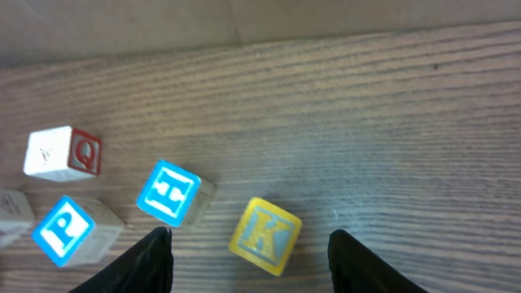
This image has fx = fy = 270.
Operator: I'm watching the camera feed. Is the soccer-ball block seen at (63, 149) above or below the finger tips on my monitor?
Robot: Above.
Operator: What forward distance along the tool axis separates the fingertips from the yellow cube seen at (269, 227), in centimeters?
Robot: About 3.7 cm.
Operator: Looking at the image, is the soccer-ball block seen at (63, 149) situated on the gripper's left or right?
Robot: Left.
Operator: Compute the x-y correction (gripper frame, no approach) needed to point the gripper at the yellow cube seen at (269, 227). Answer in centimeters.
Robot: Right 0.6 cm; down 2.6 cm.
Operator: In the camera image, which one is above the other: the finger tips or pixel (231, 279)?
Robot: The finger tips.
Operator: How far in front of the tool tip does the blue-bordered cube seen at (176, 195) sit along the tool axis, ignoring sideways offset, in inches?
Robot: About 2.1 in.
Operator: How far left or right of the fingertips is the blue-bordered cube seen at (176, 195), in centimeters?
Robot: Left 4.7 cm.
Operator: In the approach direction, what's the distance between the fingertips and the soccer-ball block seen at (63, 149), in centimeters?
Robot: About 8.3 cm.
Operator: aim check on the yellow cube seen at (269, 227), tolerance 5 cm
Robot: Yes.
